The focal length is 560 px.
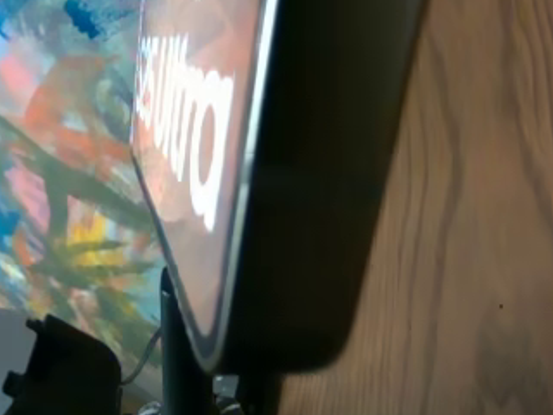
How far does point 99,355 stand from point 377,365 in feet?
0.544

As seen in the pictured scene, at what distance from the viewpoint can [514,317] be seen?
0.297m

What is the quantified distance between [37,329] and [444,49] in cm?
40.2

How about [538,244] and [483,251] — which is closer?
[538,244]

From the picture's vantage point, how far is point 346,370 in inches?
14.20

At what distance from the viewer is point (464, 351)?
1.001 ft

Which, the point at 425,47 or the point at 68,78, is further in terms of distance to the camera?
the point at 68,78

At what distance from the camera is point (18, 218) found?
113.9cm

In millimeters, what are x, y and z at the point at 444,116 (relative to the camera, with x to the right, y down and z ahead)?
(121, -67, 451)

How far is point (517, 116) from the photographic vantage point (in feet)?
1.278

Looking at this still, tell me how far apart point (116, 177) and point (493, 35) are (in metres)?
0.702

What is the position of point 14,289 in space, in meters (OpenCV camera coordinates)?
(-0.674, 0.210, 1.345)

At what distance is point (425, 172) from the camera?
0.427 metres

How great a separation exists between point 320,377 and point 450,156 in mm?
177

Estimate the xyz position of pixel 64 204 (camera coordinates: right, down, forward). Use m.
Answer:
(-0.428, -0.007, 1.082)

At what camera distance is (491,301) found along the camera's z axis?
31.4 cm

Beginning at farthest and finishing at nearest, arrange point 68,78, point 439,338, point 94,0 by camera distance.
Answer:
point 68,78 → point 94,0 → point 439,338

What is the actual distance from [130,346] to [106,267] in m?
0.326

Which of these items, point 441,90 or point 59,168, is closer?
point 441,90

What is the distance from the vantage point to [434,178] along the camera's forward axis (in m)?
0.412

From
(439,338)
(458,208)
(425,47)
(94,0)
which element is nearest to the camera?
(439,338)

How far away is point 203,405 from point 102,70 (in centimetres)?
83.3

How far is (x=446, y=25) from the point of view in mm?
537
